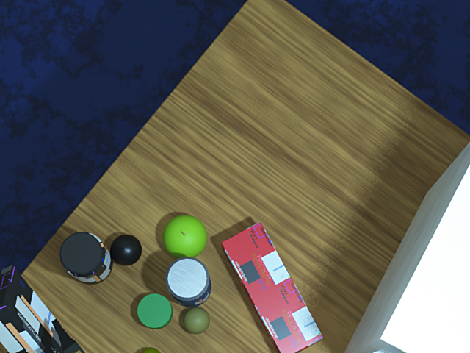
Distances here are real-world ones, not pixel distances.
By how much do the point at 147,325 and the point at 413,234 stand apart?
17.27 inches

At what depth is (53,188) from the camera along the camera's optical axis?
249.8 cm

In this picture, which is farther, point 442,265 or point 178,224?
point 178,224

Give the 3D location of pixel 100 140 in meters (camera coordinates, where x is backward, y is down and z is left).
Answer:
(-2.520, -0.081, 0.307)

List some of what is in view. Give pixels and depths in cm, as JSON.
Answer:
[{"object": "can", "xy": [189, 282], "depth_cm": 164.9}, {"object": "ball", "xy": [196, 320], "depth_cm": 171.6}]

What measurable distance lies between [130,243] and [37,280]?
0.17m

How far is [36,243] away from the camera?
247.2 cm

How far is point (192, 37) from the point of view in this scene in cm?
257.0

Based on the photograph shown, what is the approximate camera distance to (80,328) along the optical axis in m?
1.76

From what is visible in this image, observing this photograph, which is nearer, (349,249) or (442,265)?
(442,265)

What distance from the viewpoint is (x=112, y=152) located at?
8.250 ft

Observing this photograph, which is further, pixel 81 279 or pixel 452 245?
pixel 81 279

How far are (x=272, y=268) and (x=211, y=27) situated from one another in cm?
100.6

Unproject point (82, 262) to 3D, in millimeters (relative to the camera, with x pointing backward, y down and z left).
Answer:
(-1650, 129, 228)

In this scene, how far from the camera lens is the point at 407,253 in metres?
1.50

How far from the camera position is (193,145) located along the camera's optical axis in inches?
71.59

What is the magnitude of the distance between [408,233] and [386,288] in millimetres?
183

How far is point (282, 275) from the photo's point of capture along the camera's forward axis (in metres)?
1.70
